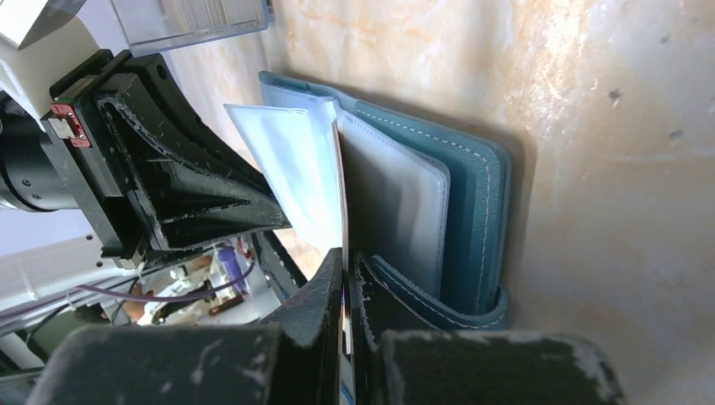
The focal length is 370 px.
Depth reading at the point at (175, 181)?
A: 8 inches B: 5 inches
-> A
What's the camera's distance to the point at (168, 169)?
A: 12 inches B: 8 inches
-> B
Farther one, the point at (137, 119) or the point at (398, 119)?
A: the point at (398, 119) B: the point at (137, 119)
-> B
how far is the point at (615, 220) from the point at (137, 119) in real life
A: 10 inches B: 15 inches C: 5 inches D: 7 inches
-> D
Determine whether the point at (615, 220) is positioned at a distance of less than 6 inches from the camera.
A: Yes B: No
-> A
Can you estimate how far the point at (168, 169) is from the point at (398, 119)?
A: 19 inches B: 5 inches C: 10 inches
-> B
